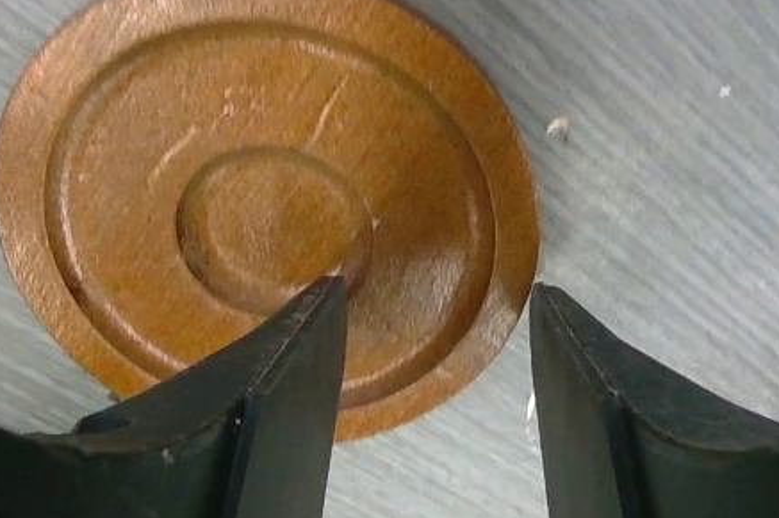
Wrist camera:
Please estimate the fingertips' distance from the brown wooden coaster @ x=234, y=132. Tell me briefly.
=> From the fingertips, the distance to the brown wooden coaster @ x=234, y=132 comes to 2.1 inches.
